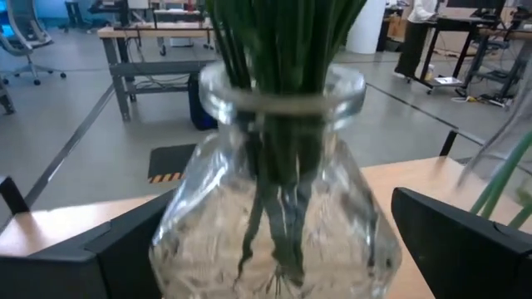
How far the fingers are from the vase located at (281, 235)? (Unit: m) 0.03
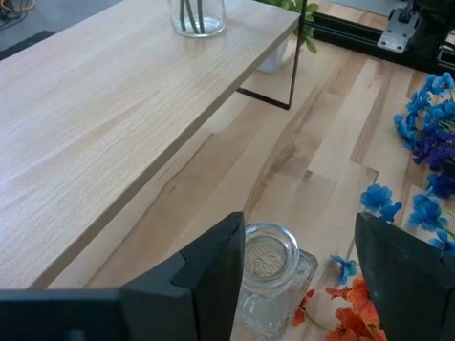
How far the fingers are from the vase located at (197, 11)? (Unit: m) 0.28
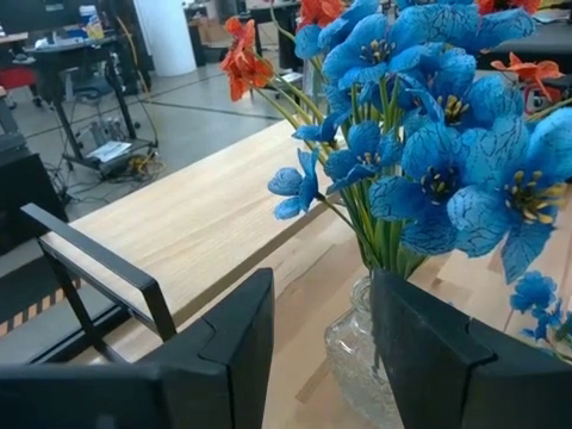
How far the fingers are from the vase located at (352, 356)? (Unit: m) 0.19
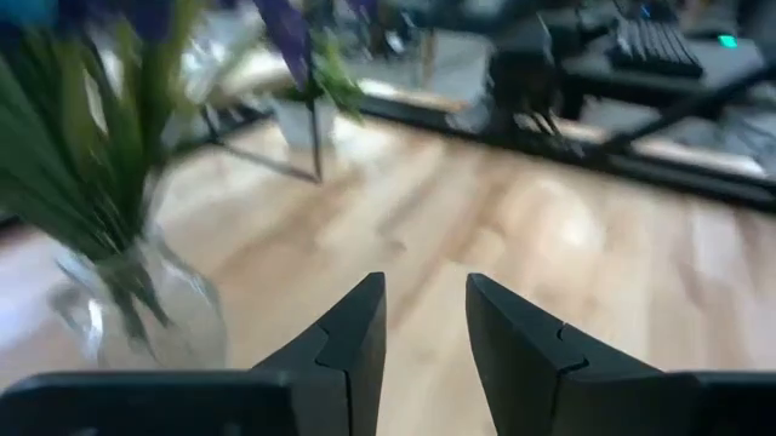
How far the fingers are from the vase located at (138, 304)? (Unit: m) 0.17
